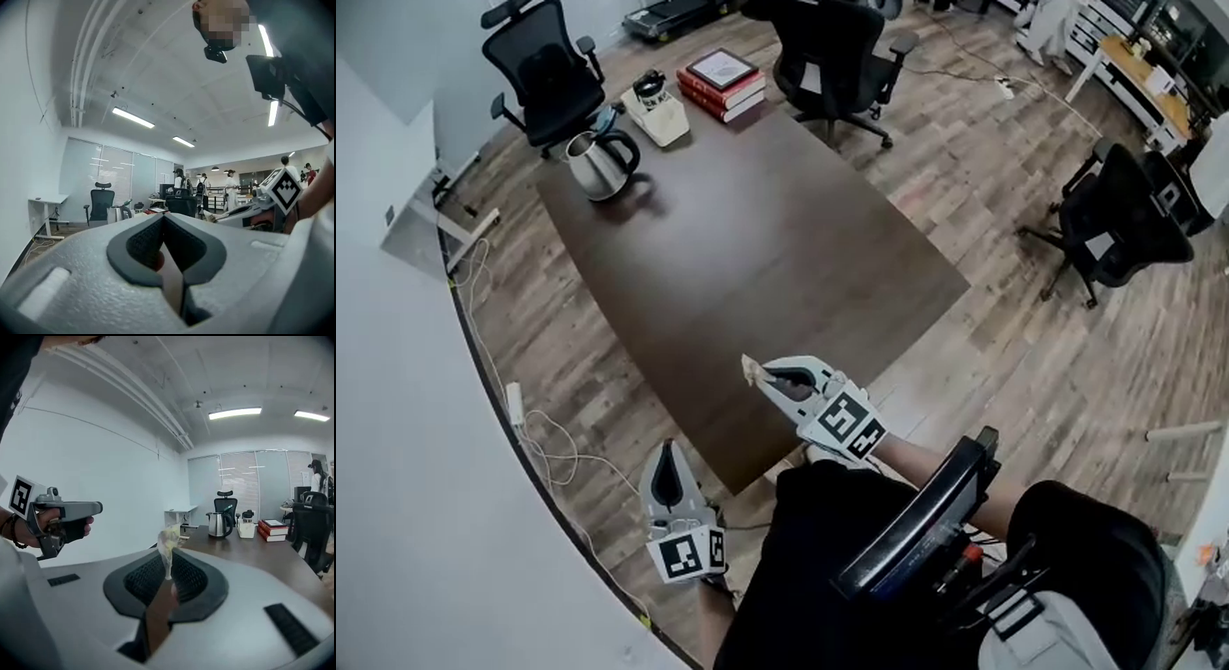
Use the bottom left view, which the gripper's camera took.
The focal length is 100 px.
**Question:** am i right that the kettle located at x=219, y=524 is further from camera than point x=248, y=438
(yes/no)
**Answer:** no

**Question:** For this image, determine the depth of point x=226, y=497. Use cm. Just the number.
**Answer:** 214

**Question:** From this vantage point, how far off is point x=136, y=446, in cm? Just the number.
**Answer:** 170

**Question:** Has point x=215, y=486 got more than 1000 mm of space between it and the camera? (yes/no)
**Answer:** yes

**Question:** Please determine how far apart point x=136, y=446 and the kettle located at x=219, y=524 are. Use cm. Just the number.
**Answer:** 189

